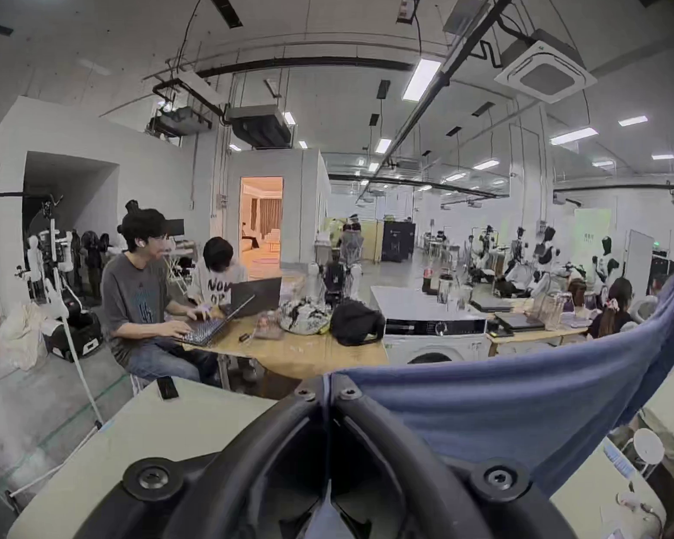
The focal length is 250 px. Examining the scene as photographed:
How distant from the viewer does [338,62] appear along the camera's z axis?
104.15 inches

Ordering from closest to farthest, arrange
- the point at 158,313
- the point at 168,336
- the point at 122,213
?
the point at 168,336, the point at 158,313, the point at 122,213

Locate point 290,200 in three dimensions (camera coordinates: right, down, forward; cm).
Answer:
(-111.9, -169.5, 578.8)

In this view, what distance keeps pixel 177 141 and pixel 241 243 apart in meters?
3.160

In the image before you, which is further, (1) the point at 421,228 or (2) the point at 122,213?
(1) the point at 421,228

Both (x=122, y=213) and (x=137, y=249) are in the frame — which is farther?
(x=122, y=213)

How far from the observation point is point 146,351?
0.961m

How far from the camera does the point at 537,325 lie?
120.4cm

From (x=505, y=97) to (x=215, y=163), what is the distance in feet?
25.423

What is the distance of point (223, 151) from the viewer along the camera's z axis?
203.87 inches

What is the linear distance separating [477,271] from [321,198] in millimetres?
4664

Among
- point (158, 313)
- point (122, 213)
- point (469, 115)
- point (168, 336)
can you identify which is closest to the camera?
point (168, 336)

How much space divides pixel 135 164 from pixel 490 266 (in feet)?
27.548

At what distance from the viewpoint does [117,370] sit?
1.554 meters

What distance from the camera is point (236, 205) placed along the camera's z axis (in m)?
5.712

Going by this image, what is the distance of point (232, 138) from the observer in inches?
213.72

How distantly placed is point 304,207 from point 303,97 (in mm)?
3526

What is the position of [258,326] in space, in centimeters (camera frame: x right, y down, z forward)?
(-39.4, 28.7, 117.8)

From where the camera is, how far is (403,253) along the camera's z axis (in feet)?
24.738

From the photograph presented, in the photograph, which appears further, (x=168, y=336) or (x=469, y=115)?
(x=469, y=115)

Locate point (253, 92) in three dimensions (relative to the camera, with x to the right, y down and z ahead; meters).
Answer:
(-2.176, -4.757, 5.233)

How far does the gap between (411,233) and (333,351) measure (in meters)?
7.043

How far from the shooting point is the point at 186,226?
5.022 metres
